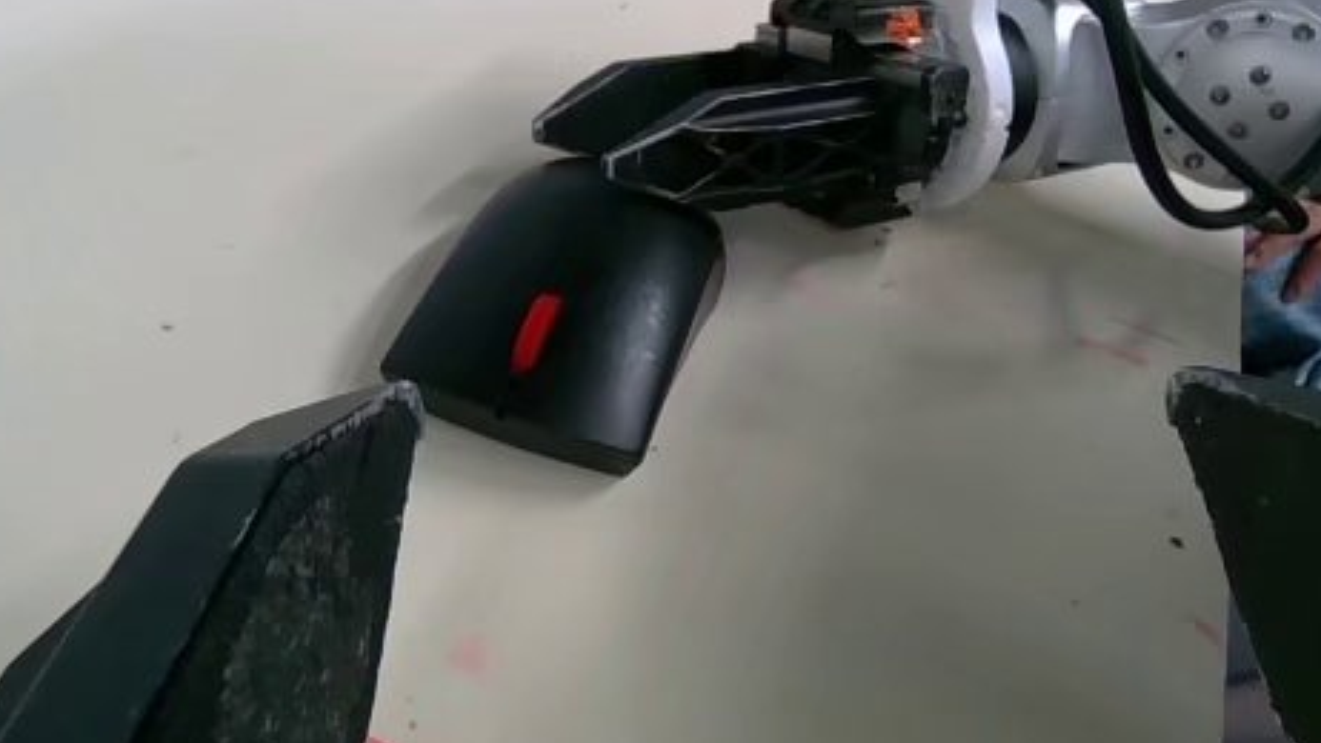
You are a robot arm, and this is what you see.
Q: What's the grasp width for the black mouse?
A: 5.9 centimeters
Q: depth from camera for the black mouse
A: 24.0 centimeters
